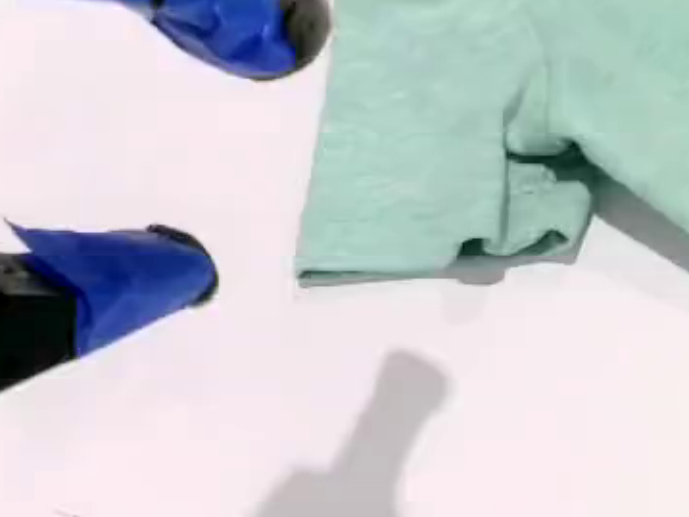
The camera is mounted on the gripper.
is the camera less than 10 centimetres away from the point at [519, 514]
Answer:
no
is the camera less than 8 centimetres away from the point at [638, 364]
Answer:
no
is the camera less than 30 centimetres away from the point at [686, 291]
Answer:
yes
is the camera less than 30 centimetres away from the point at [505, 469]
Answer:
yes
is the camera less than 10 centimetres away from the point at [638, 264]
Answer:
no
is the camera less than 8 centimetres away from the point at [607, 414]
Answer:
no
